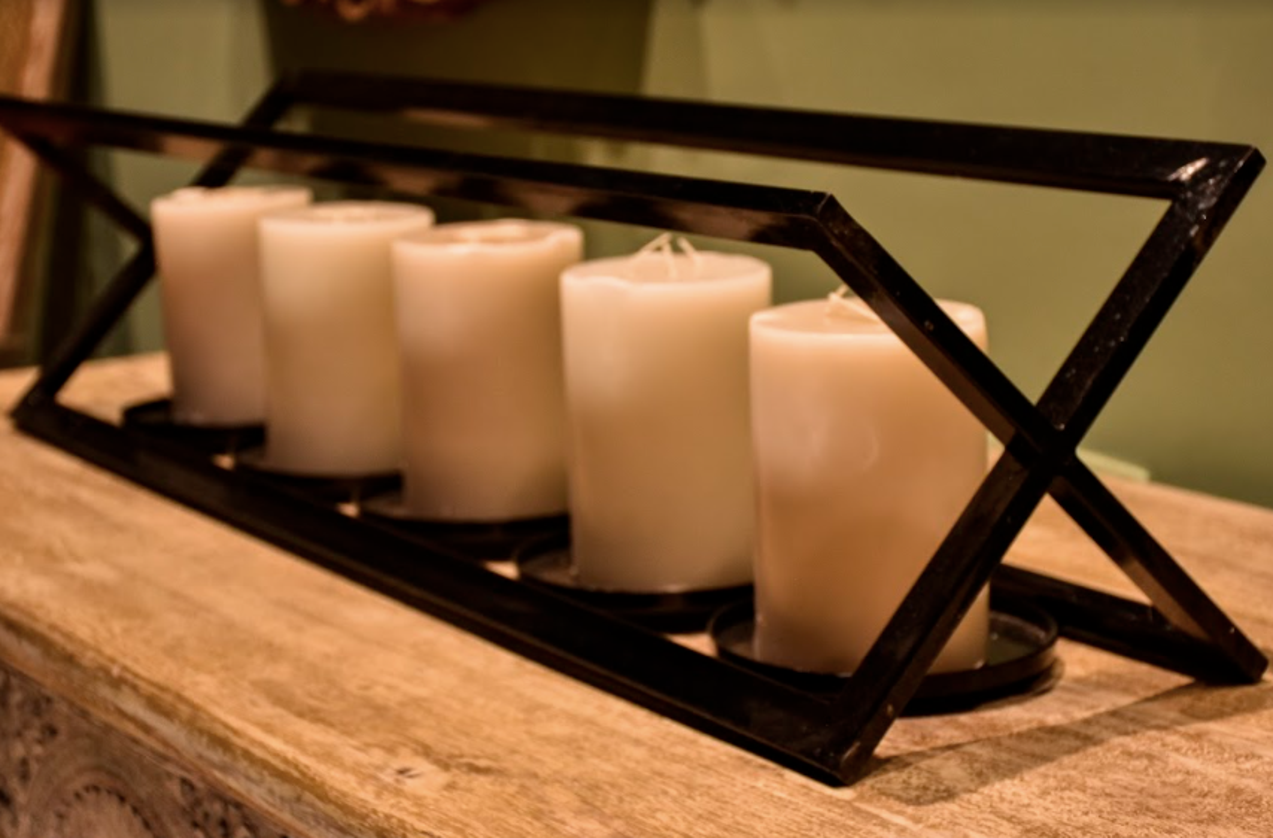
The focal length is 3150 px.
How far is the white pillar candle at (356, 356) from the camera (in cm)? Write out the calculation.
Edges: (344, 202), (344, 476)
True size ≈ 10.1 cm
Size in the image = 476 − 202 = 274 px
Depth = focal length × true size / size in the image = 3150 × 10.1 / 274 = 116.1 cm
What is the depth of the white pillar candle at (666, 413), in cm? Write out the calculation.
Edges: (666, 233), (666, 593)
True size ≈ 11.5 cm
Size in the image = 593 − 233 = 360 px
Depth = focal length × true size / size in the image = 3150 × 11.5 / 360 = 100.6 cm
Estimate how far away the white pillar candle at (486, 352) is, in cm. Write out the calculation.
Edges: (488, 220), (486, 521)
True size ≈ 10.4 cm
Size in the image = √((488 − 486)² + (521 − 220)²) = 301 px
Depth = focal length × true size / size in the image = 3150 × 10.4 / 301 = 108.8 cm
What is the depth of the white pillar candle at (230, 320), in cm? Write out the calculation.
Edges: (230, 187), (230, 426)
True size ≈ 9.5 cm
Size in the image = 426 − 187 = 239 px
Depth = focal length × true size / size in the image = 3150 × 9.5 / 239 = 125.2 cm
